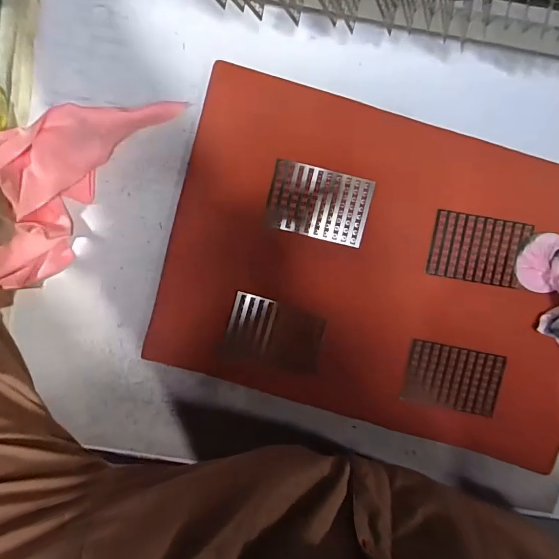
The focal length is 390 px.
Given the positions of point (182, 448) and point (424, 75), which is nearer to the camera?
point (424, 75)

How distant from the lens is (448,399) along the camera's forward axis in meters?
0.349

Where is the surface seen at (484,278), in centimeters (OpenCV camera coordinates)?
(17.9, -0.1, 33.8)

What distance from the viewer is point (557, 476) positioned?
0.363 meters

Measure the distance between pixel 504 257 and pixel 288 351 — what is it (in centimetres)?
20.4

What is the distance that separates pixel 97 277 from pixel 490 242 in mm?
344

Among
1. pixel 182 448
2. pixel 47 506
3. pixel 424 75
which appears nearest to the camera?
pixel 47 506

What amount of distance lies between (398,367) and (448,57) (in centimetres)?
26.4

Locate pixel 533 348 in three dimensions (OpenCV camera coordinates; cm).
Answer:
(22.8, 6.1, 34.9)

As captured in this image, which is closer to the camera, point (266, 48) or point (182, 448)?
point (266, 48)

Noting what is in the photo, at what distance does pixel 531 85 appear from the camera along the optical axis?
0.332m

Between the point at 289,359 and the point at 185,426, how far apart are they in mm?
113

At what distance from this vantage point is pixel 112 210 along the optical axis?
0.338m

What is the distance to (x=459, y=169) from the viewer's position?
0.335 meters

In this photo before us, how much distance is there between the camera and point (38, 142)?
0.314 m

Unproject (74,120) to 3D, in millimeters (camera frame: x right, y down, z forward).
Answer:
(-171, -132, 324)

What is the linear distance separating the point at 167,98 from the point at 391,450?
1.218 feet

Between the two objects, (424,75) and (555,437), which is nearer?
(424,75)

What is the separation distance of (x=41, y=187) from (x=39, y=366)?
0.156m

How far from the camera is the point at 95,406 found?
35.3cm

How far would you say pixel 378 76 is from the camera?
0.328 meters

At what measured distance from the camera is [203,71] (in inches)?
12.76

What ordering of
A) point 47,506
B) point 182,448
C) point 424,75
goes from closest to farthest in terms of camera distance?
1. point 47,506
2. point 424,75
3. point 182,448
